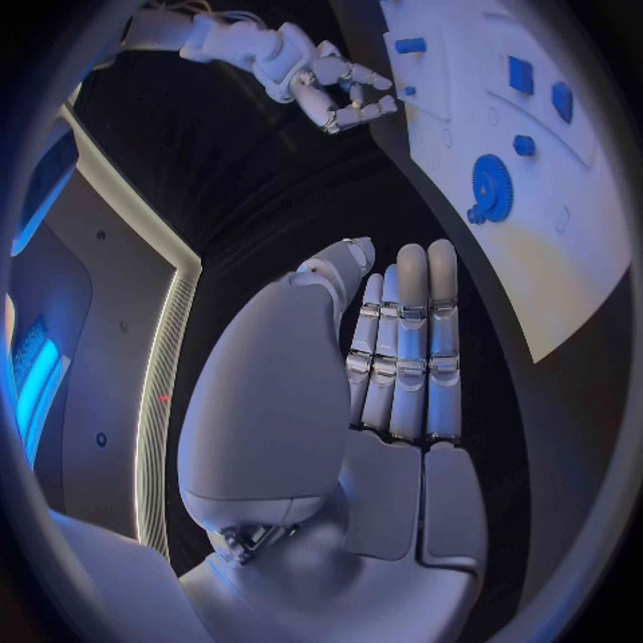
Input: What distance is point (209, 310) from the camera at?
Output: Estimated at 112.4 cm.
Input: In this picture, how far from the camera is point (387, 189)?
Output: Approximately 80.2 cm.
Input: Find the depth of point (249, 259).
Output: It's roughly 109.4 cm from the lens.
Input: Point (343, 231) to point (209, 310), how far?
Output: The distance is about 98.4 cm.
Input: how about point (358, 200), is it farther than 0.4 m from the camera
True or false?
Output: True.
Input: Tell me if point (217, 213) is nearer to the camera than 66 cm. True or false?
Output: False.
